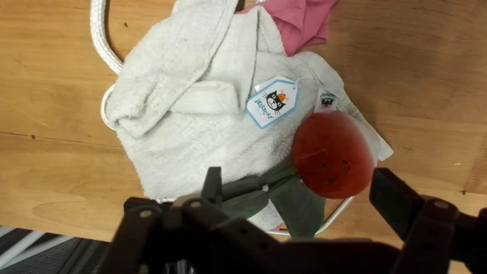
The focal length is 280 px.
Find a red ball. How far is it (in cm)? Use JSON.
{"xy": [333, 162], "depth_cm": 23.0}
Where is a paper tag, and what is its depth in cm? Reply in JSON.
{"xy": [269, 105], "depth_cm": 26.2}
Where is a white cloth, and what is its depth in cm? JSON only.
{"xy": [208, 53], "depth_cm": 24.8}
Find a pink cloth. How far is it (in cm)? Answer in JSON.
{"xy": [299, 15], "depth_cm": 25.2}
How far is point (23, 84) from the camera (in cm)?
33.4
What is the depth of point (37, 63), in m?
0.32
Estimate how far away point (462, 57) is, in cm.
26.6
